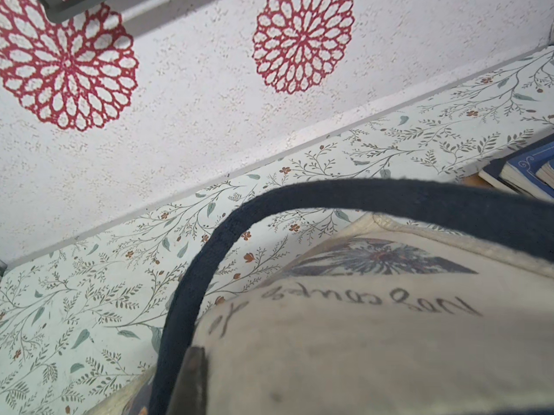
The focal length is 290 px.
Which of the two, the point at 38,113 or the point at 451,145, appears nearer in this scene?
the point at 38,113

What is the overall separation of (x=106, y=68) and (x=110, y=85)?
0.081 ft

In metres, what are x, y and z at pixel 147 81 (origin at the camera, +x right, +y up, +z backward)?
(-0.209, 0.190, -0.431)

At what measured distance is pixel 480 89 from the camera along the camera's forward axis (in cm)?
57.9

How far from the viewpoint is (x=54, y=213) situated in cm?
50.9

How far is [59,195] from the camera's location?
1.611ft

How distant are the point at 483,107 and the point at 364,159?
19.8 cm

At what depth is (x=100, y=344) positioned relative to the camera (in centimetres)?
37.9

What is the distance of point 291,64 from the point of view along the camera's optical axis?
19.84 inches

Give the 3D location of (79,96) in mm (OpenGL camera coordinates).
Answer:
(-314, 166, -404)

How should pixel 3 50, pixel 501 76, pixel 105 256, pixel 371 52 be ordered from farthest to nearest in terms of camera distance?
pixel 501 76, pixel 371 52, pixel 105 256, pixel 3 50

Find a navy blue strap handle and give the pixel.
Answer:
[401, 205]

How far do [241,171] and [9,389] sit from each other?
0.491m

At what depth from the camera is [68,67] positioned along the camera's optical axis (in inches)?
14.75

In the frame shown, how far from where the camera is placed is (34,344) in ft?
1.279

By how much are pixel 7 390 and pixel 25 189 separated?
31.3 cm

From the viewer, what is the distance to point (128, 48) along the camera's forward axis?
393 mm

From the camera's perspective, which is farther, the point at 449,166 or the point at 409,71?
the point at 409,71
